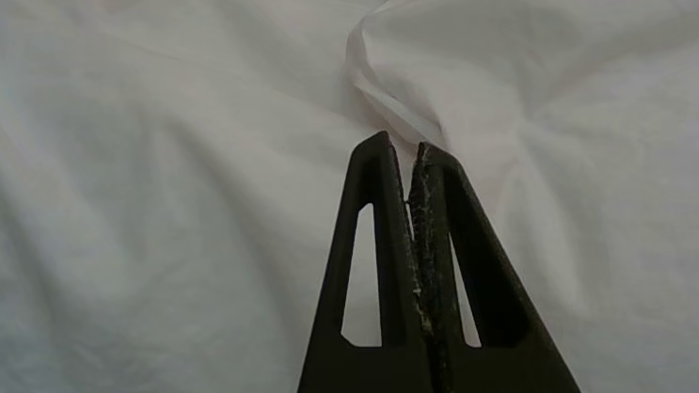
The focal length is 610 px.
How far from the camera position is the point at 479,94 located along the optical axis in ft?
0.961

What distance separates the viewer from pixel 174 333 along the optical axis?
277 mm

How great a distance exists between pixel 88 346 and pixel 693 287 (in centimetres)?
26.1

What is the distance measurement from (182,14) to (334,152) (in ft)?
0.555

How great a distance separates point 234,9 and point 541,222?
0.241m

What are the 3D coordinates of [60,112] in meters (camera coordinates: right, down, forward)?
(-0.145, -0.042, 0.305)

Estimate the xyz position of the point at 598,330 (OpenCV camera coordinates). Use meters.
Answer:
(0.097, 0.052, 0.232)

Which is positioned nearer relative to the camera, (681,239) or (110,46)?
(681,239)

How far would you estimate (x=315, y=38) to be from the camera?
364 millimetres

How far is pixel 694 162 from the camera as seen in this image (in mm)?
261

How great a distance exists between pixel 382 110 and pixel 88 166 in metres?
0.144

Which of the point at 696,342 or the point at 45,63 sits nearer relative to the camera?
the point at 696,342

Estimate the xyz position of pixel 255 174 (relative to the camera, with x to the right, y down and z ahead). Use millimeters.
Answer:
(-43, -10, 280)

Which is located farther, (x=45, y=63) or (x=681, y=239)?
(x=45, y=63)

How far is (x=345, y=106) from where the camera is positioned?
0.323m

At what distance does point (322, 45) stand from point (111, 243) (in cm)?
16.4

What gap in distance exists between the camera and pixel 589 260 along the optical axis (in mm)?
246

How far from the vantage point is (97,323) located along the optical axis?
0.917ft

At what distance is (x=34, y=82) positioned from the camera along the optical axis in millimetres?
318

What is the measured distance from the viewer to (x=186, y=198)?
0.926 ft

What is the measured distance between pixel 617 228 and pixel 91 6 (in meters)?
0.355
